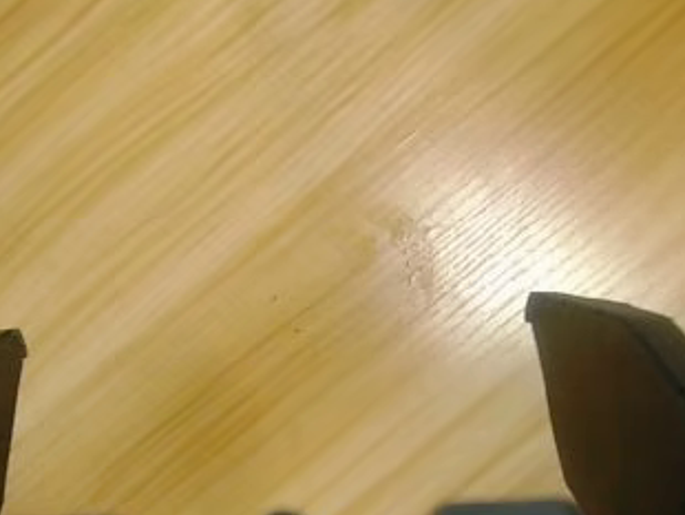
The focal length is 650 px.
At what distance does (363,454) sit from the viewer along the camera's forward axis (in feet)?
0.746

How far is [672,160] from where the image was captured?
0.845 ft

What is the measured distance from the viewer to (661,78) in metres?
0.260

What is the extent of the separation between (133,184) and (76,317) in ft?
0.163

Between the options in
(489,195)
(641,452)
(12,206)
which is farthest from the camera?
(489,195)

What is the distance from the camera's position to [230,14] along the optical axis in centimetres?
23.8

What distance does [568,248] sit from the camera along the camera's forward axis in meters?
0.248

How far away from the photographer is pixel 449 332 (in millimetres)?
237

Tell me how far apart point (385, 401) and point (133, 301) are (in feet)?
0.312

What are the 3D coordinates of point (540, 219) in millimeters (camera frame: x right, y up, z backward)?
(70, 12, -247)

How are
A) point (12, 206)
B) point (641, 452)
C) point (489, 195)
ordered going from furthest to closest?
1. point (489, 195)
2. point (12, 206)
3. point (641, 452)

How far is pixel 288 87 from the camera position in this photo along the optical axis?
0.238 meters

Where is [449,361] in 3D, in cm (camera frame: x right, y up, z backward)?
(3.8, -3.7, -23.6)

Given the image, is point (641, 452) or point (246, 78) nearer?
point (641, 452)

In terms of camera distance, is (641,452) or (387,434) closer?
(641,452)

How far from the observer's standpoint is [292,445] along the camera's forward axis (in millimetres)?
224

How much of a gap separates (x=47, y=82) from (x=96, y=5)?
1.21 inches

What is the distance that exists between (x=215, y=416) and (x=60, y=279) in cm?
7.1

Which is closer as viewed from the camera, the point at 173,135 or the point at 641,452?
the point at 641,452

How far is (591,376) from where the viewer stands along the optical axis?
0.105 meters

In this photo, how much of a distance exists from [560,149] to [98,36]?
6.48 inches

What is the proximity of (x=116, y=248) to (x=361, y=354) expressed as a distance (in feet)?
0.305

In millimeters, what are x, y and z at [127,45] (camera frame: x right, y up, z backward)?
(-73, 71, -231)
